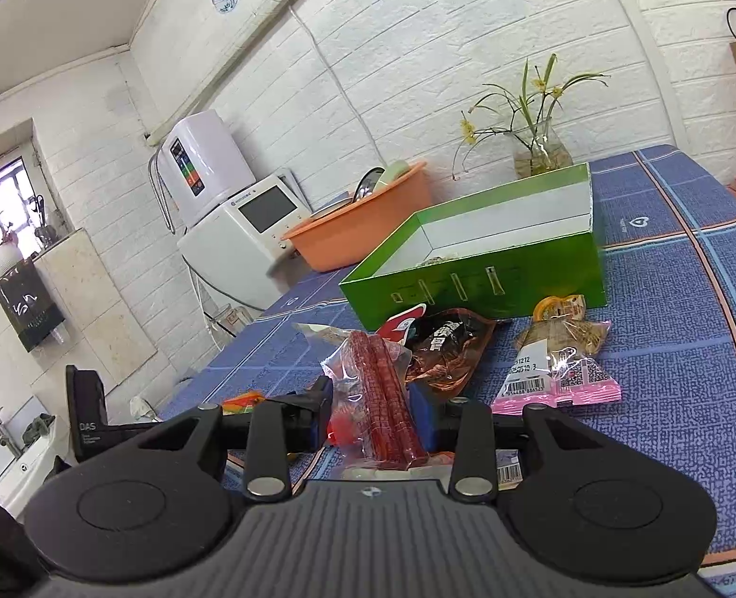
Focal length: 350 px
depth of the surface at [161, 112]
Use m. Leave out the unit.
Answer: 1.103
State how much farther from the camera the surface at [203, 132] is than the surface at [421, 392]. Use m. Leave out the unit.
Answer: 0.726
Give the depth of the surface at [193, 502] relative to the camera. Use m. Leave out the unit.
Answer: 0.048
Of the surface at [163, 330] and the surface at [315, 117], which has the smaller depth?
Answer: surface at [315, 117]
I'd like to know the distance between the surface at [421, 392] and the surface at [305, 47]. Use m. Leave out the unit.
Answer: 0.915
